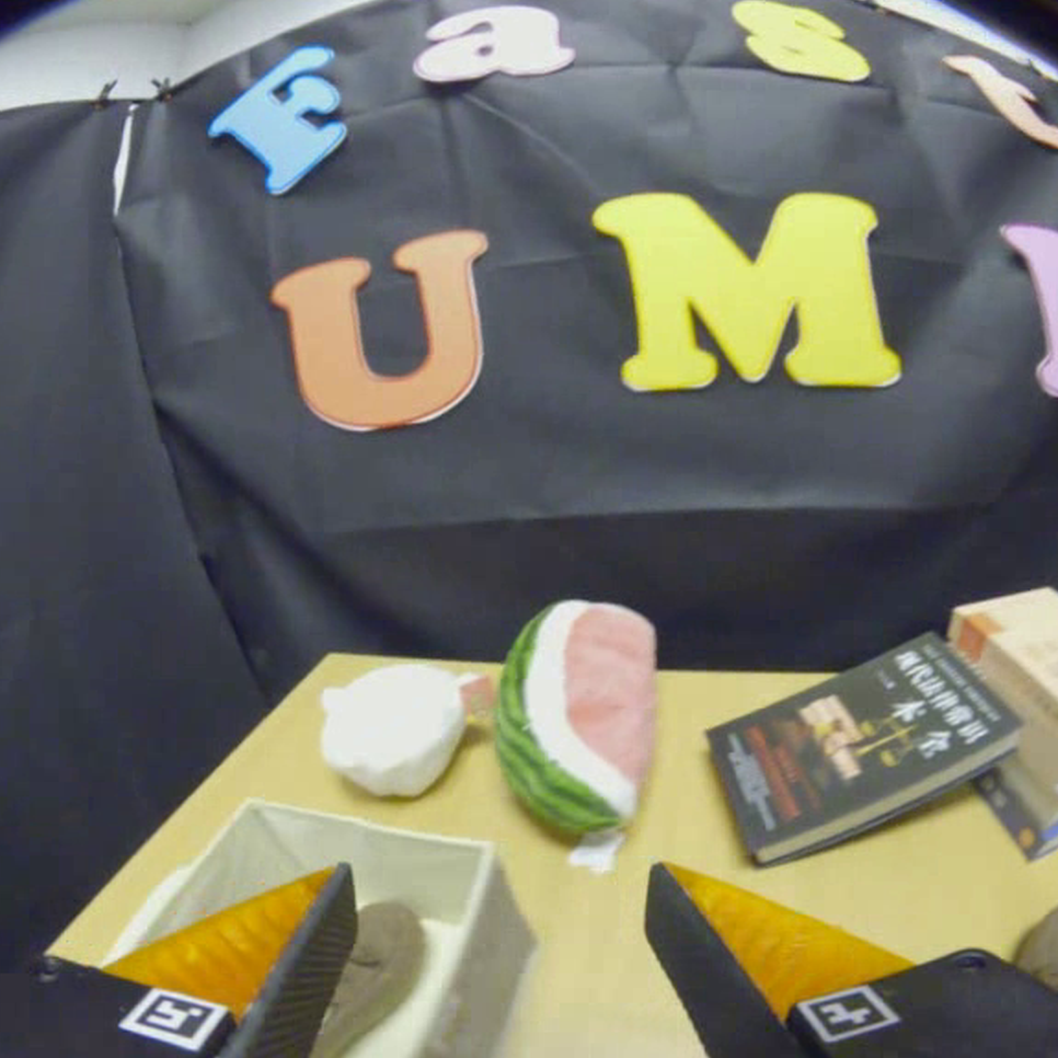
- If the photo is trimmed a little at a time from the bottom, which of the watermelon-slice plush toy at pixel 578,676 or the brown fuzzy shoe at pixel 391,943 gets cut off first?
a: the brown fuzzy shoe
b: the watermelon-slice plush toy
- a
- Suppose the picture is mirrored top-to-bottom. Is the dark book at pixel 832,759 then to the left or right of the brown fuzzy shoe at pixel 391,943?
a: right
b: left
- a
- Tap the dark book at pixel 832,759 on its side nearest the brown fuzzy shoe at pixel 391,943. Does it scoot left or right as the camera sees it?
a: left
b: right
- b
- After rotating the image 180 degrees, would the dark book at pixel 832,759 be shown lower than the brown fuzzy shoe at pixel 391,943?
a: no
b: yes
- b
